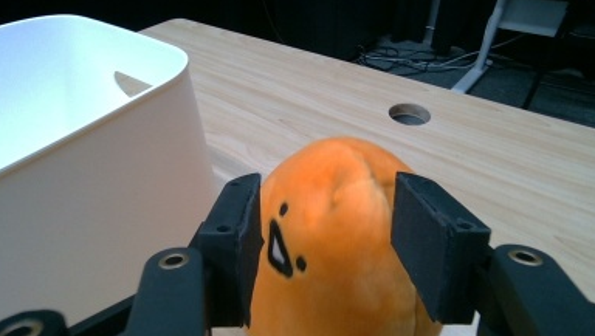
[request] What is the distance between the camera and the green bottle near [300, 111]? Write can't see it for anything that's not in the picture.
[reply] can't see it
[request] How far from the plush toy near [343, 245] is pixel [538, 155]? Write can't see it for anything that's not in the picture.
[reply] The vector from pixel [538, 155] to the plush toy near [343, 245] has a length of 0.335 meters.
